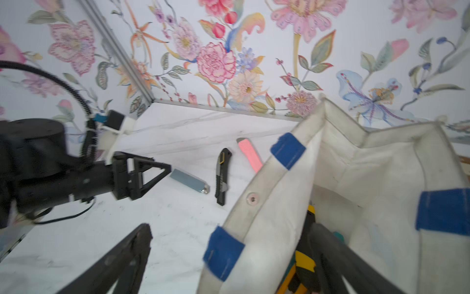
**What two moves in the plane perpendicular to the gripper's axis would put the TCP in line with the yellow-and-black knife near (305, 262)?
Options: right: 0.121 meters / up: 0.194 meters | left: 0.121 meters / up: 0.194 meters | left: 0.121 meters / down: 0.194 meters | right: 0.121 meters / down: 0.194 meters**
right: 0.121 meters / down: 0.194 meters

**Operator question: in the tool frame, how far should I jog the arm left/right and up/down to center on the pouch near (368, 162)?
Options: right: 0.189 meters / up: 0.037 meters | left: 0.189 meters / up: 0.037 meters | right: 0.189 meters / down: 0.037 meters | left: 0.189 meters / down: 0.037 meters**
right: 0.189 meters / down: 0.037 meters

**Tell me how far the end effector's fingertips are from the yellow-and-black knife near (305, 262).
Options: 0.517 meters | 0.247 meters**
0.247 meters

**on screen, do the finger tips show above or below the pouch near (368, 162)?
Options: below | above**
below

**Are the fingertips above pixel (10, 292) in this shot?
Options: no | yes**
yes

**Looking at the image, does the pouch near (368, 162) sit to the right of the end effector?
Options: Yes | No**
Yes

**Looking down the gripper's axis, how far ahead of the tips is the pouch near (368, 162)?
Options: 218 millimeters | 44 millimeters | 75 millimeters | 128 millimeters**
128 millimeters

